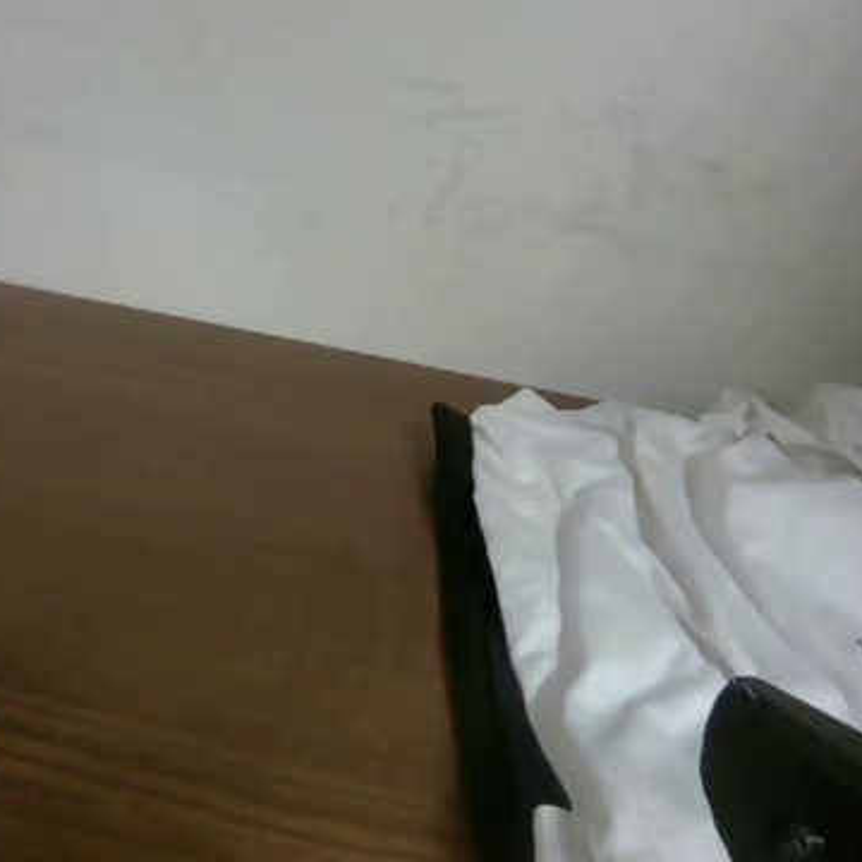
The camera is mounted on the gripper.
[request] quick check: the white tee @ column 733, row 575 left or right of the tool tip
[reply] right
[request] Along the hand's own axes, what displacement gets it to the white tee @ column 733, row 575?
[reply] right by 7.5 inches; down by 6.0 inches; forward by 9.7 inches
